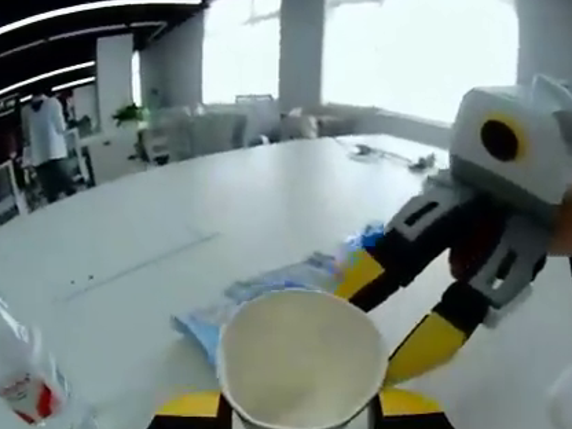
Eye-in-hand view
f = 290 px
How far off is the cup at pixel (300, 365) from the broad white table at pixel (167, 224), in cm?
~46.5 centimeters

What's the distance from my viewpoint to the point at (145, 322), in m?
About 0.289 meters.

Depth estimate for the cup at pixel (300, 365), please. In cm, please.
Around 12.5 centimeters.

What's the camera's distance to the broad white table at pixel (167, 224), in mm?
About 524 millimeters.

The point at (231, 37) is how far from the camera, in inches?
132.9 inches or so.

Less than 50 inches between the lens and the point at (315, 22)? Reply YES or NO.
NO

